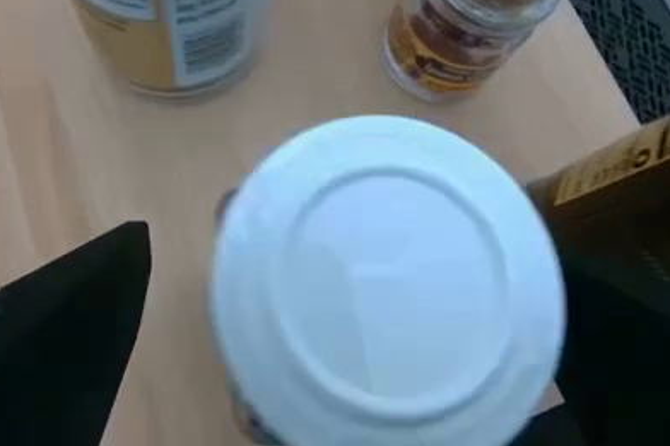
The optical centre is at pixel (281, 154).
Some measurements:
where's the tan-lidded jar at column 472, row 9 relative to the fingertips? xyz in millimetres, axes x right, y down, z forward
42, -59, 43
Along the camera's axes (x right, y down, z forward), how many millimetres is the lid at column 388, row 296 from the gripper's fingertips in x, in y, and in z? Make each value positive if it lies on that axis's positive side of the fingertips.
2, -2, -43
